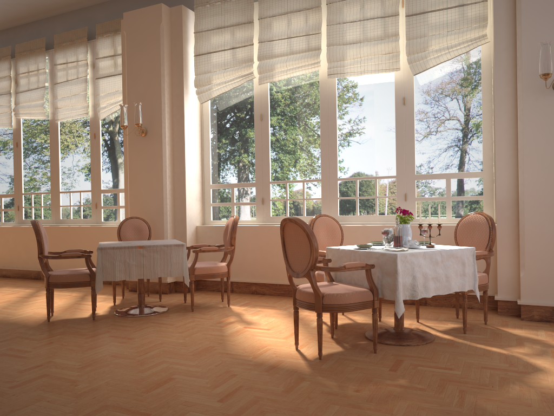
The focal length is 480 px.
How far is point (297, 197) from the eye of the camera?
5.51m

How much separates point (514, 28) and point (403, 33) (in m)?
1.11

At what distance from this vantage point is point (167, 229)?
18.8 feet

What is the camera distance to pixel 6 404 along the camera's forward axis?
2.47 meters

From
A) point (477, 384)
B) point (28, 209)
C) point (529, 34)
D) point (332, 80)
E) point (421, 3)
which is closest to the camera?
point (477, 384)

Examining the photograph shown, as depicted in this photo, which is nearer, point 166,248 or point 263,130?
point 166,248

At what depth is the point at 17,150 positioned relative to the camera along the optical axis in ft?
24.8

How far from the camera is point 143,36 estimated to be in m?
5.81

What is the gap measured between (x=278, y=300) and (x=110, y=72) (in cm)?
397

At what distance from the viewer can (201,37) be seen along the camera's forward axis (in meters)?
5.82

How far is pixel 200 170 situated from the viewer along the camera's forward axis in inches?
238

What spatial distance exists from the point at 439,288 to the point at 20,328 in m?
3.45

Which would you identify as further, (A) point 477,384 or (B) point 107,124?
(B) point 107,124

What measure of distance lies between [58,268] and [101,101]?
2.49 metres

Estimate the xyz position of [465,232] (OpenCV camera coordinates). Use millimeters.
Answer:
(1632, 158, 4153)

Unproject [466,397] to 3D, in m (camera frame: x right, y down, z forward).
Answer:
(0.97, 0.94, 2.45)

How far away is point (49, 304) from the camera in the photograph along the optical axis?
14.3 ft

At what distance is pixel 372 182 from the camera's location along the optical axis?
16.8 ft

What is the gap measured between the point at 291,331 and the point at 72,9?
602 centimetres

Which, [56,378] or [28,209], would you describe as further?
[28,209]

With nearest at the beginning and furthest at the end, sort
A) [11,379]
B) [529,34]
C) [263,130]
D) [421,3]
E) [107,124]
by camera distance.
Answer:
[11,379], [529,34], [421,3], [263,130], [107,124]

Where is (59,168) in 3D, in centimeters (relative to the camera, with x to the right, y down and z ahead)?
(-325, -68, 718)

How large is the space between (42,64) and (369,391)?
22.9 feet
